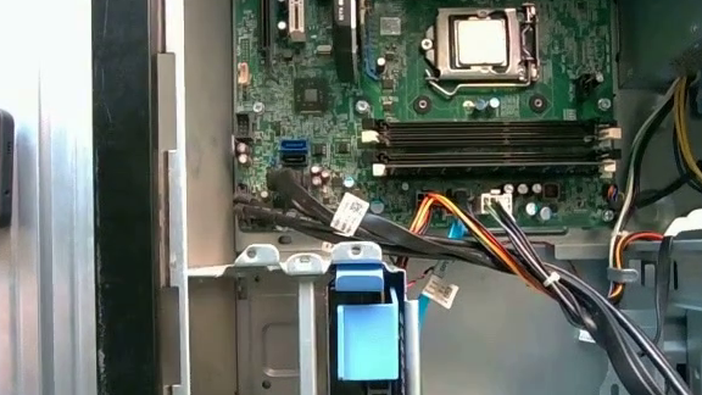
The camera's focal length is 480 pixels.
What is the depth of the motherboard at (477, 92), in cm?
31.1
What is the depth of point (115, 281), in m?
0.149
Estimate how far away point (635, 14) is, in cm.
30.3
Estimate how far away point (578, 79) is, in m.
0.305
